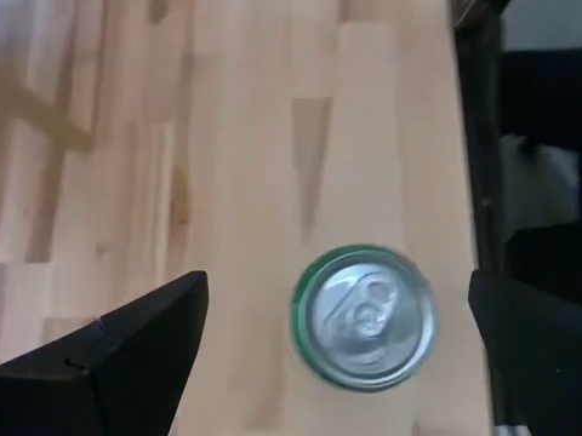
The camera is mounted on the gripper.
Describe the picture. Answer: A green drink can with a silver top stands on a light wooden surface between two black gripper fingers, with dark shapes along the right side.
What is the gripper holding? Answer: Nothing.
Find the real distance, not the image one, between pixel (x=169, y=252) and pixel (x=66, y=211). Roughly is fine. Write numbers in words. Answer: Nine centimetres
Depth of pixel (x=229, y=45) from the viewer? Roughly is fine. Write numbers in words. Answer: Thirty-three centimetres
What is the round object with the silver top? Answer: It is a drink can with a pull tab, seen from above.
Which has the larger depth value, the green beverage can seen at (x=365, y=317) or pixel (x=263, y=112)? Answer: Pixel (x=263, y=112)
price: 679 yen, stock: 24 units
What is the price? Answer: The price is 679 yen.
